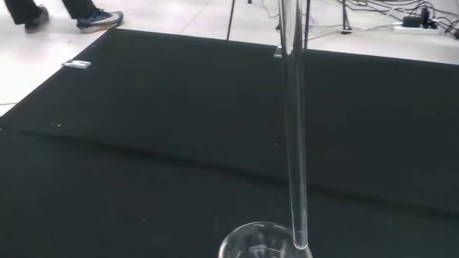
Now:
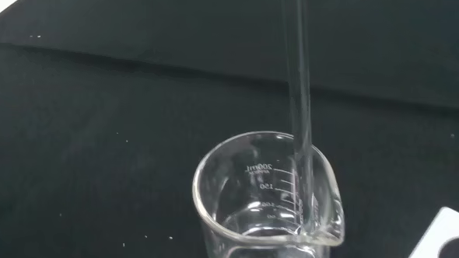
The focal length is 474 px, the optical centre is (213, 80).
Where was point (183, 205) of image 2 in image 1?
out of view
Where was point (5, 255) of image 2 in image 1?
out of view
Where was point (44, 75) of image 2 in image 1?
[68, 161]
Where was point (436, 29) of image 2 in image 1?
[379, 132]
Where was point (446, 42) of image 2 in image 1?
[386, 143]
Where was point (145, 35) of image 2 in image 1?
[150, 127]
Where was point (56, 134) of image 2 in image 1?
[84, 214]
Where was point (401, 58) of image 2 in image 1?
[353, 156]
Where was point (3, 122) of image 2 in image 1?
[38, 202]
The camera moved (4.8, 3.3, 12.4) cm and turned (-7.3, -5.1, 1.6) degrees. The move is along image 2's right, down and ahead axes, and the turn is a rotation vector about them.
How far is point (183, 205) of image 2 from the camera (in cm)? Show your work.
Same point in image 1: out of view, so can't triangulate
Estimated depth ~ 34.0 cm
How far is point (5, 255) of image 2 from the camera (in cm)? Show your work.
Same point in image 1: out of view, so can't triangulate
Estimated depth ~ 32.6 cm
